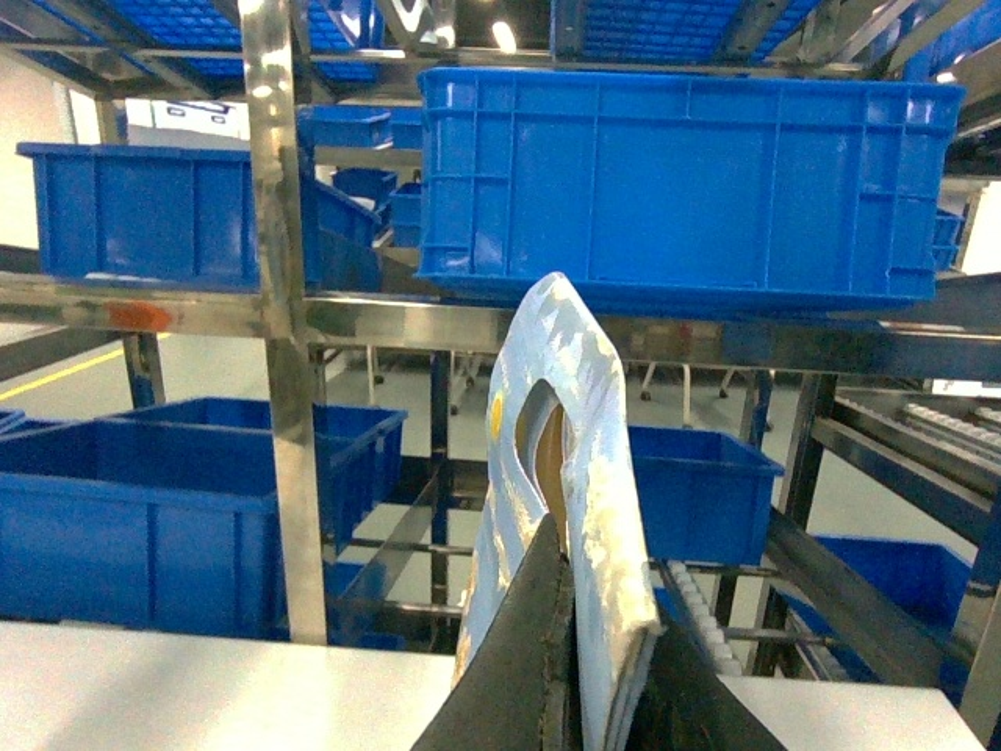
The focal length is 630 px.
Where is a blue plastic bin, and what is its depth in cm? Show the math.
Pixel: (599, 179)
Endpoints: (425, 186), (933, 202)
Span in the image = √((933 - 425)² + (202 - 186)²) = 508 px
True span ≈ 39.6 cm
Distance from the camera = focal length · true span / span in the image = 630 · 39.6 / 508 = 49.1 cm
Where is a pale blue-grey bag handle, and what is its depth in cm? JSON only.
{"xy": [557, 359], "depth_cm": 11.5}
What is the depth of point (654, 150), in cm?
48.1
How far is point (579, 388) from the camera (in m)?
0.100
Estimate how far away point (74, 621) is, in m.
0.714
